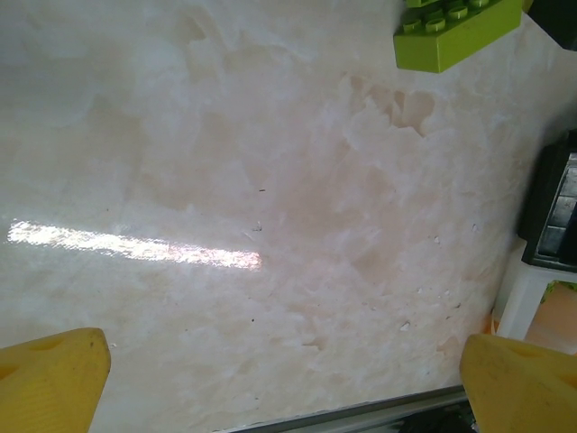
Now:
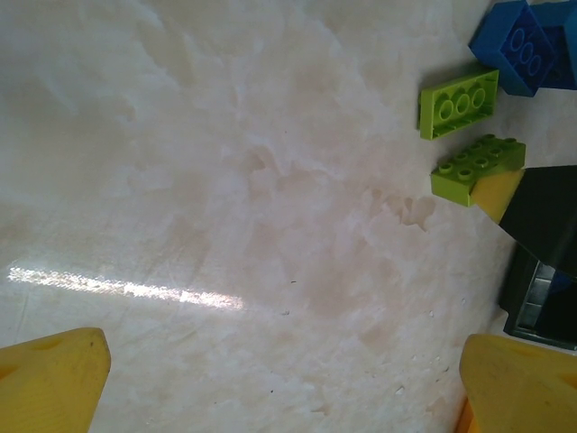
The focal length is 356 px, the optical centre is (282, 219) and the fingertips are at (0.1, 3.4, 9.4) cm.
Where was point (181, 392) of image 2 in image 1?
[143, 316]
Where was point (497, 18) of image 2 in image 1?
out of view
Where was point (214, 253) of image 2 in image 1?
[155, 147]
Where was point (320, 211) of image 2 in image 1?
[285, 101]
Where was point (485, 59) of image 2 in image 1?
out of view
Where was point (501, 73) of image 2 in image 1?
out of view
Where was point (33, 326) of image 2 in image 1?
out of view
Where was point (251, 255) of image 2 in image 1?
[204, 154]
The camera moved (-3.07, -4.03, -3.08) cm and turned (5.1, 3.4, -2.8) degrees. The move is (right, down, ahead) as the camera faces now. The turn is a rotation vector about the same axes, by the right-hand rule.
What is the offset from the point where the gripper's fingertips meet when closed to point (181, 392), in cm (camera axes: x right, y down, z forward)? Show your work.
In image 1: (143, 316)
Lens distortion: small
Without the rotation = (143, 316) rotated by (-5.1, -3.4, 2.8) degrees = (108, 346)
Shift in x = 108 - 181 = -73 px
Pixels from centre = 108 - 282 = -174 px
Depth = (focal length × move right - pixels from centre × move ahead) / shift = (356 × (-3.07) - (-174) × (-3.08)) / (-73) = (-1092.92 - 535.92) / (-73) = -1628.84 / (-73) = 22.3 cm
Right of the camera ≈ -6.4 cm
Down from the camera ≈ 11.0 cm
From the fingertips = (right, down, depth) - fingertips = (-6.4, 11.0, 22.3) - (0.1, 3.4, 9.4) = (-6.5, 7.6, 12.9) cm
Between the fingers? no
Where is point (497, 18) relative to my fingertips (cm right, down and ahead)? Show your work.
In image 1: out of view, so can't triangulate
Depth ≈ 22.2 cm
Right of the camera ≈ 13.6 cm
Down from the camera ≈ -12.7 cm
From the fingertips = (right, down, depth) - fingertips = (13.6, -12.7, 22.2) - (0.1, 3.4, 9.4) = (13.5, -16.1, 12.8) cm
Between the fingers? no
